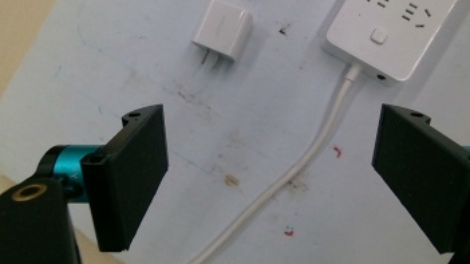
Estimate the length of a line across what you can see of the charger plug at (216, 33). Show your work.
True size ~ 4.8 cm
Endpoints: (200, 26), (244, 45)
Apparent size = sqrt((244 - 200)**2 + (45 - 26)**2) = 48 px
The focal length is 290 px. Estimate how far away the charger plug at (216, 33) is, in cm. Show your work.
Depth = focal length * true size / apparent size = 290 * 4.8 / 48 = 29.0 cm
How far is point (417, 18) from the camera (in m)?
0.262
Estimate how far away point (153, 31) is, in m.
0.316
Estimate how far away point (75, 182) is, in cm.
7.5
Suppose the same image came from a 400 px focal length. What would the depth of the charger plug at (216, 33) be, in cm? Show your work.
Depth = focal length * true size / apparent size = 400 * 4.8 / 48 = 40.0 cm
